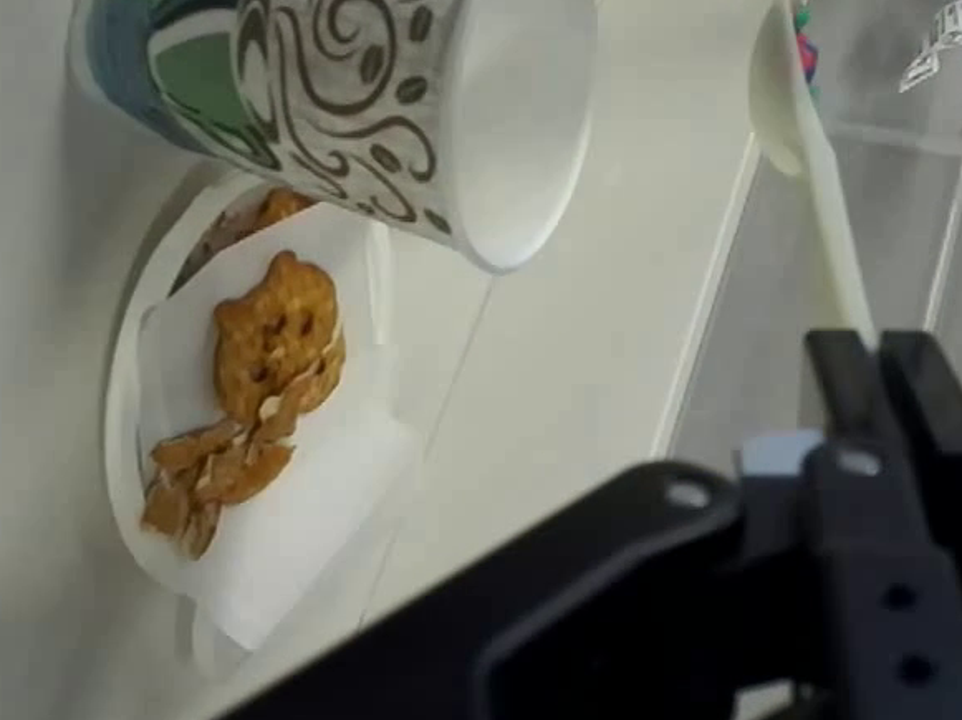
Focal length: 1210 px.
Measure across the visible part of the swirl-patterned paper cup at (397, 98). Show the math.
Real size ≈ 12.2 cm
Edges: (116, 106), (589, 93)
Size in pixels = √((589 − 116)² + (106 − 93)²) = 473 px
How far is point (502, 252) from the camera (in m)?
0.31
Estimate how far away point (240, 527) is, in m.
0.39
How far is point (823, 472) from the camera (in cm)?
12.8
